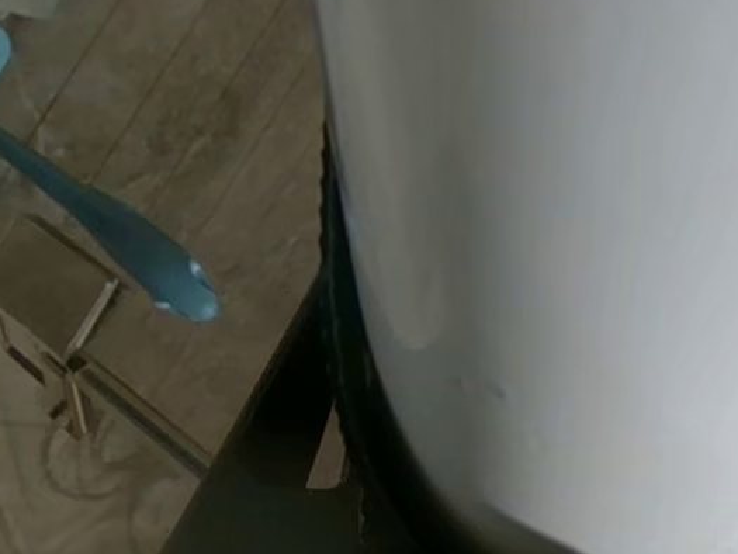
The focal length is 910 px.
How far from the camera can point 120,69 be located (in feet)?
2.827

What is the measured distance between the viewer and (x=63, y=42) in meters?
0.809

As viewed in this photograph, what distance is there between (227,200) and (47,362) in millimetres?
522

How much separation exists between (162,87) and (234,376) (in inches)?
16.03

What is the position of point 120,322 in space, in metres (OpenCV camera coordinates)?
(-0.134, 0.025, 0.518)

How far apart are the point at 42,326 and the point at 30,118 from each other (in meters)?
0.341

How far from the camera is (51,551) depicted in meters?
1.054

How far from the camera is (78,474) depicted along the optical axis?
40.96 inches

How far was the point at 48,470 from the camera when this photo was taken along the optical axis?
1009 mm

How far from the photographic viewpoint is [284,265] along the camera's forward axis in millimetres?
1159

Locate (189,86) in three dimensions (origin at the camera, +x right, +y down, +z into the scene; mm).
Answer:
(-175, -189, 930)

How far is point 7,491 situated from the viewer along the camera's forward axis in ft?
3.178

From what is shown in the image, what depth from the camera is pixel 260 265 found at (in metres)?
1.128

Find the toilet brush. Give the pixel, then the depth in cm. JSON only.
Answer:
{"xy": [123, 234], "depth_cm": 43.0}
